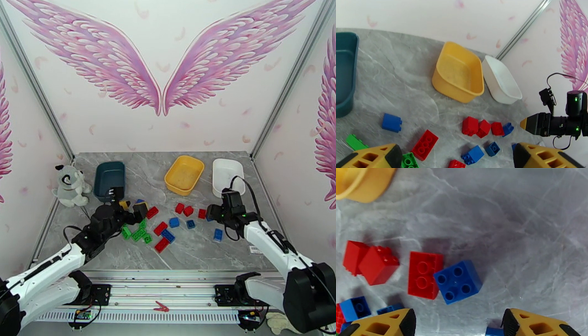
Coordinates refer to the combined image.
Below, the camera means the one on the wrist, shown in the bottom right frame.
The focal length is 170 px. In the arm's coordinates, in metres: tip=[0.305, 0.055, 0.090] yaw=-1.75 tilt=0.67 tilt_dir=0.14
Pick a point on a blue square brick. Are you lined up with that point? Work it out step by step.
Blue square brick: at (458, 281)
Spot straight below the gripper: (478, 292)
Gap right in the image ≈ -0.013 m
Gap up in the image ≈ 0.017 m
Image right, in the arm's axes = (cos(yaw), sin(yaw)) = (cos(-1.75), sin(-1.75)) = (-0.178, -0.984)
Image up, in the arm's axes = (-sin(yaw), cos(yaw)) = (0.984, -0.178)
Move = gap right * image right + gap up * image up = -0.013 * (-0.178, -0.984) + 0.017 * (0.984, -0.178) = (0.019, 0.010) m
Goal = tip + move = (0.305, 0.055) + (0.019, 0.010) = (0.324, 0.065) m
Distance to move = sqrt(0.019^2 + 0.010^2) = 0.021 m
Lined up (within 0.02 m)? 0.021 >= 0.02, so no
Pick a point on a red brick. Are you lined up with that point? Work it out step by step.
Red brick: at (425, 274)
Spot straight below the gripper: (478, 292)
Gap right in the image ≈ -0.054 m
Gap up in the image ≈ 0.020 m
Image right, in the arm's axes = (cos(yaw), sin(yaw)) = (cos(-1.75), sin(-1.75)) = (-0.178, -0.984)
Image up, in the arm's axes = (-sin(yaw), cos(yaw)) = (0.984, -0.178)
Move = gap right * image right + gap up * image up = -0.054 * (-0.178, -0.984) + 0.020 * (0.984, -0.178) = (0.029, 0.050) m
Goal = tip + move = (0.305, 0.055) + (0.029, 0.050) = (0.334, 0.105) m
Distance to move = sqrt(0.029^2 + 0.050^2) = 0.058 m
Lined up (within 0.02 m)? 0.058 >= 0.02, so no
